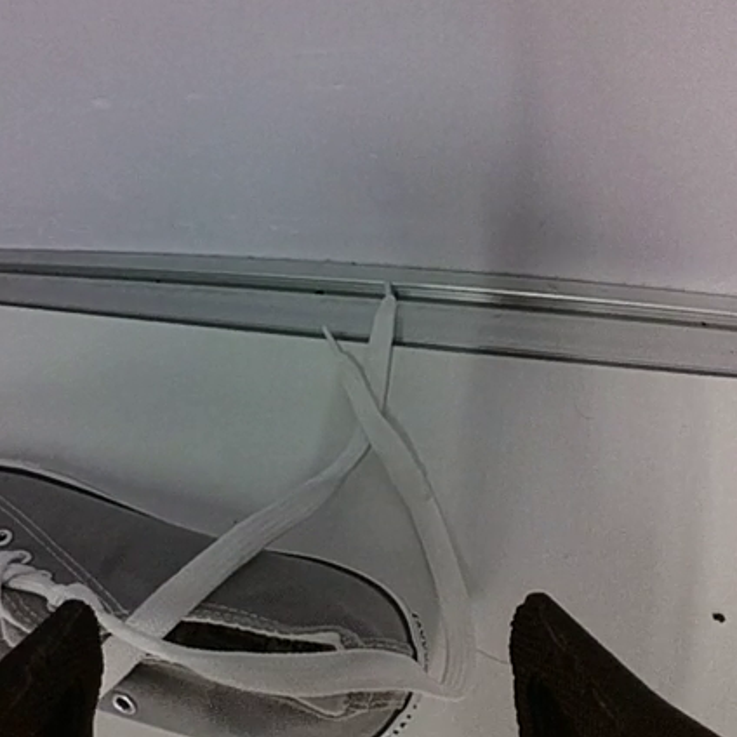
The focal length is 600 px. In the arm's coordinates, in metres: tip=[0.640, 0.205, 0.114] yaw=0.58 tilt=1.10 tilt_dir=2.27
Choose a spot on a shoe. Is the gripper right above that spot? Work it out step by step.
Shoe: pixel (225, 666)
Where the gripper would land: (348, 643)
Gap right in the picture ≈ -0.024 m
Gap up in the picture ≈ -0.006 m
Picture right, in the arm's axes = (cos(yaw), sin(yaw)) = (cos(0.58), sin(0.58)) = (0.836, 0.548)
Picture up, in the arm's axes = (-sin(yaw), cos(yaw)) = (-0.548, 0.836)
Move = gap right × picture right + gap up × picture up = -0.024 × (0.836, 0.548) + (-0.006) × (-0.548, 0.836) = (-0.017, -0.018) m
Goal = tip + move = (0.640, 0.205) + (-0.017, -0.018) = (0.623, 0.187) m
Length of the move = √((-0.017)² + (-0.018)²) = 0.025 m
Lined up (within 0.02 m)? 0.025 ≥ 0.02, so no
